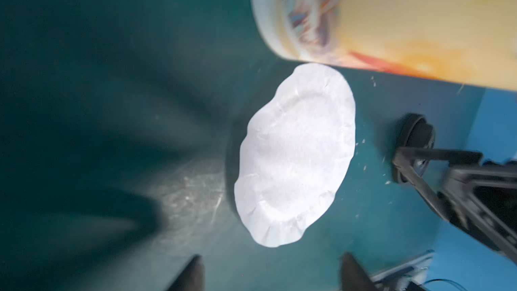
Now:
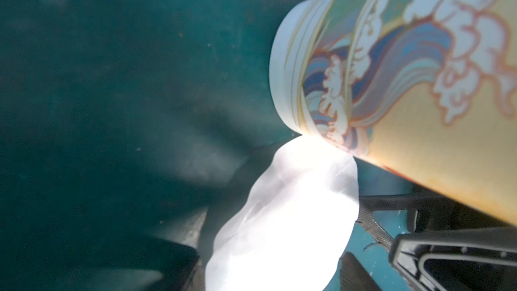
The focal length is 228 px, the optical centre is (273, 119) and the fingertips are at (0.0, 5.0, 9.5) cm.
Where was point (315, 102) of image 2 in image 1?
[292, 1]
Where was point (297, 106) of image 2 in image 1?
[277, 15]
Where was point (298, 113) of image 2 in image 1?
[279, 25]
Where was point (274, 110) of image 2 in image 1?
[257, 35]
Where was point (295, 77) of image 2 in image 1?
out of view
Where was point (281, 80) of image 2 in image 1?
out of view
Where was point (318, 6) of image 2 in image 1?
out of view
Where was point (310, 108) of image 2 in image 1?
[288, 11]
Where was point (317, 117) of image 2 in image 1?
[294, 19]
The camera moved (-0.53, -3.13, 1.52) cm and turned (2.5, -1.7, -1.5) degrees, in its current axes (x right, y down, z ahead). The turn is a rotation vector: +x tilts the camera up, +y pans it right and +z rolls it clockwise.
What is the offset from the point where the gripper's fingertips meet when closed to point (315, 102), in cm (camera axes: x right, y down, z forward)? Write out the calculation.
Match in image 1: (292, 1)
Lens distortion: small, but non-square pixels can throw off triangulation
Estimated depth ≈ 7.5 cm
Right of the camera = (x − centre x) × depth / focal length = (315 − 273) × 7.5 / 228 = 1.4 cm
Down from the camera = (y − centre y) × depth / focal length = (102 − 119) × 7.5 / 228 = -0.6 cm
Offset = (right, down, depth) − fingertips = (1.4, -0.6, 7.5) − (0.0, 5.0, 9.5) = (1.4, -5.6, -2.0) cm
Would closing now pinch that exact spot? no
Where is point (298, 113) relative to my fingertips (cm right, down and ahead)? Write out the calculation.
Match in image 1: (279, 25)
Lens distortion: small, but non-square pixels can throw off triangulation
Estimated depth ≈ 8.6 cm
Right of the camera = (x − centre x) × depth / focal length = (298 − 273) × 8.6 / 228 = 0.9 cm
Down from the camera = (y − centre y) × depth / focal length = (113 − 119) × 8.6 / 228 = -0.2 cm
Offset = (right, down, depth) − fingertips = (0.9, -0.2, 8.6) − (0.0, 5.0, 9.5) = (0.9, -5.2, -0.9) cm
Would closing now pinch that exact spot? no
